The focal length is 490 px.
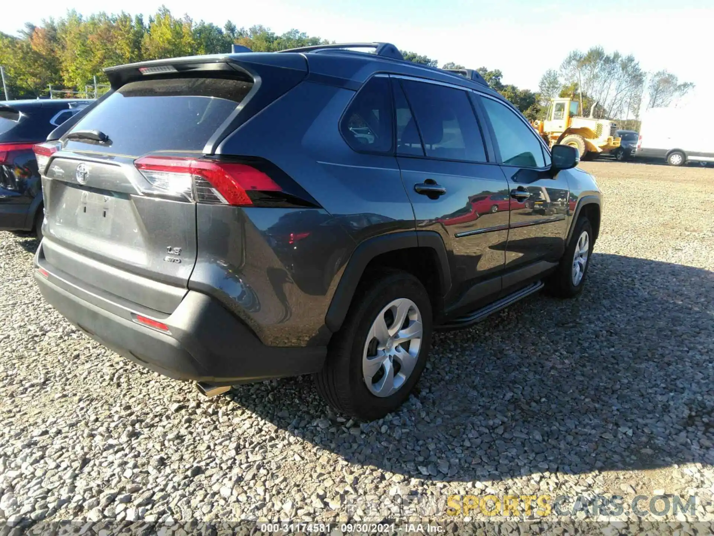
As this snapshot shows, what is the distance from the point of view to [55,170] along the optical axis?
2.47 meters

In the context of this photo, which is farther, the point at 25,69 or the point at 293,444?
the point at 25,69

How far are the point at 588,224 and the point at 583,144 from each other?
22.7m

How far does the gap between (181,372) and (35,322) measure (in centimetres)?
261

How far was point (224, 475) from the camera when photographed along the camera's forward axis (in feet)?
7.52

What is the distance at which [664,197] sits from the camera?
41.8 ft

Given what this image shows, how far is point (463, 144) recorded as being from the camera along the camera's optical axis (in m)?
3.21

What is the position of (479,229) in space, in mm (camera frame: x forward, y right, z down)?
(3162, 801, -253)

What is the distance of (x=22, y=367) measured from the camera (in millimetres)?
3180

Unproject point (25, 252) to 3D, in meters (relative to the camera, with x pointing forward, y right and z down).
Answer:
(5.75, -3.93, -0.19)

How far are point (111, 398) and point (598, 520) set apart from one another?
8.68 feet

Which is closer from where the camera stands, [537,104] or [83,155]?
[83,155]

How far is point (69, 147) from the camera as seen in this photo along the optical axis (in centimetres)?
248

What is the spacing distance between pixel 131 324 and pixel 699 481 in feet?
9.11

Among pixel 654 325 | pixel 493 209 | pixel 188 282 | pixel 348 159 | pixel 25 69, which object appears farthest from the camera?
pixel 25 69

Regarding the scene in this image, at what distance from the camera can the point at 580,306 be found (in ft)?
15.6

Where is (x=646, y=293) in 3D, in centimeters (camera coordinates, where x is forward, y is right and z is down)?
(510, 304, 27)

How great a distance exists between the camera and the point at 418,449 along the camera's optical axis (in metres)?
2.54

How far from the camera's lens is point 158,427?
2.62 m

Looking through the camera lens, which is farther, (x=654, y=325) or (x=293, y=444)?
(x=654, y=325)

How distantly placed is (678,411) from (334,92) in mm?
2777

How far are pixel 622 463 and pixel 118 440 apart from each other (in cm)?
260

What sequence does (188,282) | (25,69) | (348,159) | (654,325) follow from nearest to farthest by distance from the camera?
(188,282), (348,159), (654,325), (25,69)
